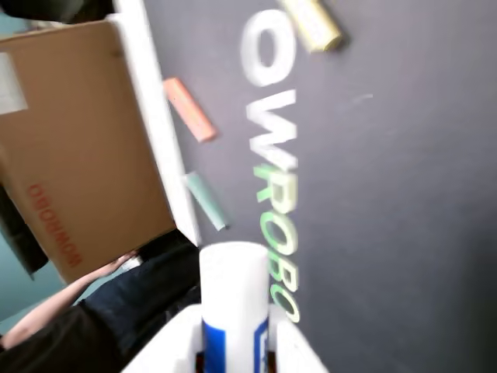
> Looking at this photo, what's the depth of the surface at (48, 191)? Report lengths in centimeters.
About 42.9 centimeters
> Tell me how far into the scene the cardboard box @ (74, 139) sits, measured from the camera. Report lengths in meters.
About 0.430 meters
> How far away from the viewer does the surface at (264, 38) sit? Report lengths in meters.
About 0.152 meters
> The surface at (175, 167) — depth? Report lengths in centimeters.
About 36.6 centimeters
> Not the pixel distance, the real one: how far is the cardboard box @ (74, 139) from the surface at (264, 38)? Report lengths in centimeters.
About 39.6 centimeters
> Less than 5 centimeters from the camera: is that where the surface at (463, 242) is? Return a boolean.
False
